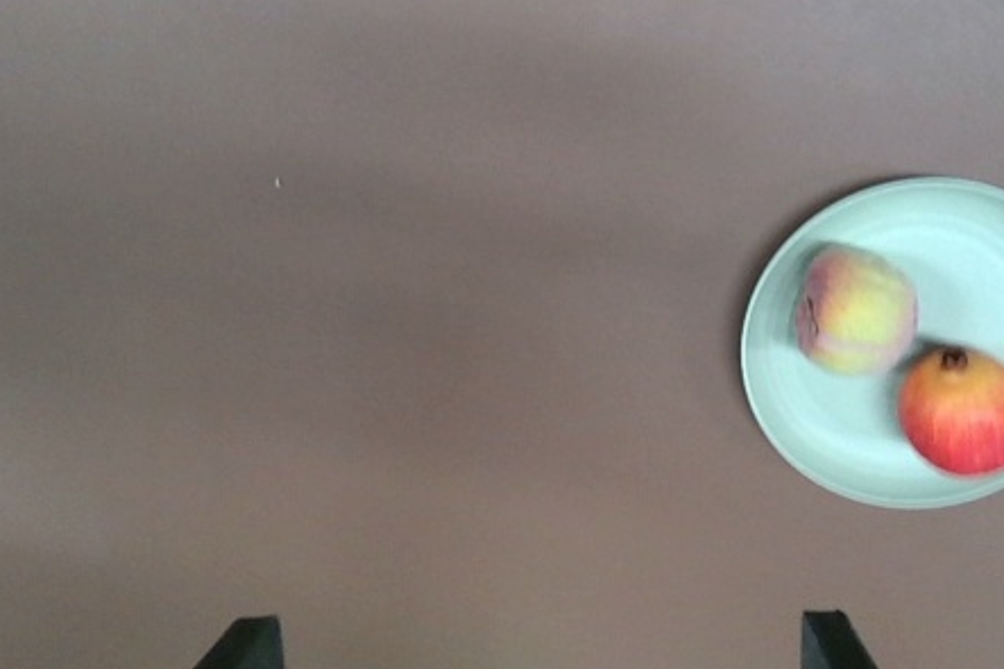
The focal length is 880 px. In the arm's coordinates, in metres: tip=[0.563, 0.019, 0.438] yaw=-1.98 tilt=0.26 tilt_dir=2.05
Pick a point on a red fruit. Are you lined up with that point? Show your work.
Red fruit: pixel (962, 404)
Going straight down, the gripper lands at: (690, 188)
Gap right in the image ~ 0.171 m
Gap up in the image ~ -0.119 m
Image right, in the arm's axes = (cos(yaw), sin(yaw)) = (cos(-1.98), sin(-1.98)) = (-0.398, -0.917)
Image up, in the arm's axes = (-sin(yaw), cos(yaw)) = (0.917, -0.398)
Move = gap right * image right + gap up * image up = 0.171 * (-0.398, -0.917) + (-0.119) * (0.917, -0.398) = (-0.177, -0.109) m
Target = tip + move = (0.563, 0.019) + (-0.177, -0.109) = (0.386, -0.090) m
Length of the move = sqrt((-0.177)**2 + (-0.109)**2) = 0.208 m
Lined up (within 0.02 m)? 0.208 >= 0.02, so no
